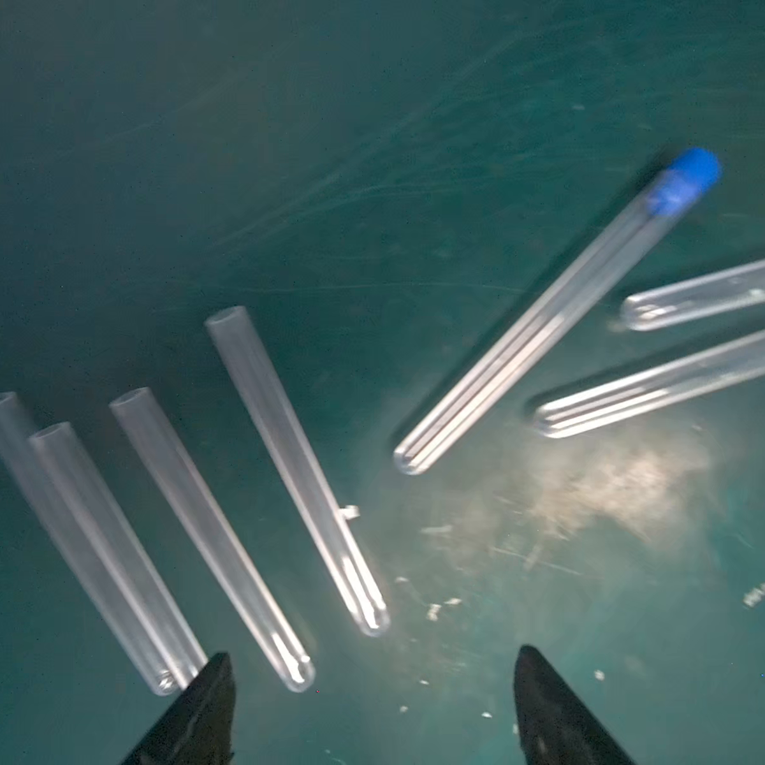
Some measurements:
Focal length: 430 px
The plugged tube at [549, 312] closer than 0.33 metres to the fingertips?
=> Yes
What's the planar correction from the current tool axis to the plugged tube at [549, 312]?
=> Right 0.073 metres, then up 0.038 metres
